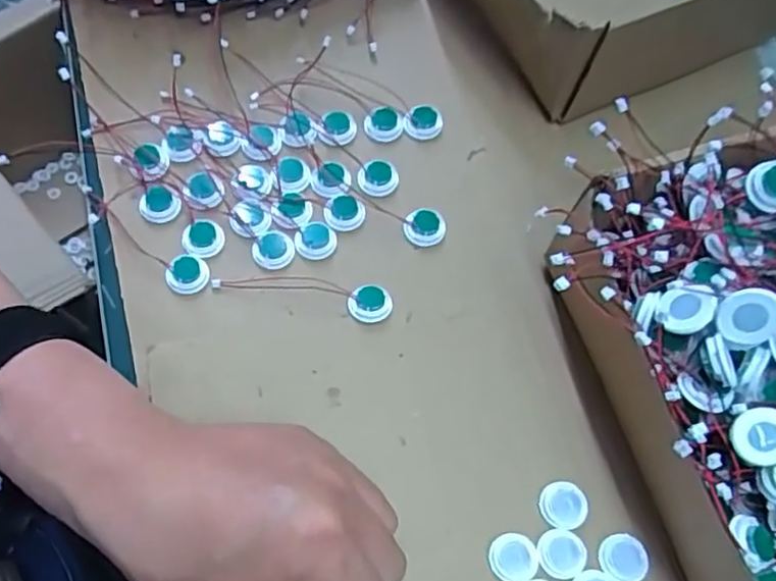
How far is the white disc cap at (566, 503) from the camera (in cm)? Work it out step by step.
Opposite edges: (538, 505), (588, 505)
Real size ≈ 2.5 cm
Size in pixels = 588 − 538 = 50 px
Focal length ≈ 670 px
Depth = focal length × real size ÷ size in pixels = 670 × 2.5 ÷ 50 = 33.5 cm
